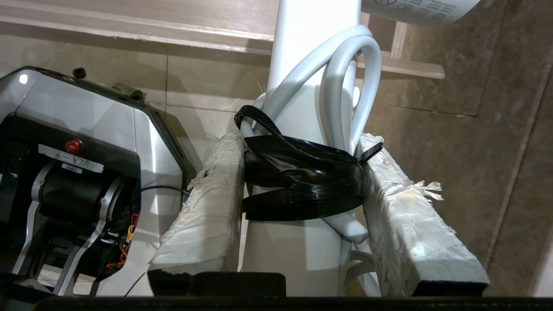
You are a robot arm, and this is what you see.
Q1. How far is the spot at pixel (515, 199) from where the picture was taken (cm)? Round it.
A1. ~33cm.

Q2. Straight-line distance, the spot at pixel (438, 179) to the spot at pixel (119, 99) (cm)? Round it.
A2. ~63cm.

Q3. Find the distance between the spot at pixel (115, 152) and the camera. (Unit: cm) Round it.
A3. ~60cm.

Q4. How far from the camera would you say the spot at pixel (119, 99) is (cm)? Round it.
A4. ~56cm.

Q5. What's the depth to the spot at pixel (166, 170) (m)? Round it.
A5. ~0.58m.

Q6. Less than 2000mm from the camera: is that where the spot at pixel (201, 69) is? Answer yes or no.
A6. Yes.

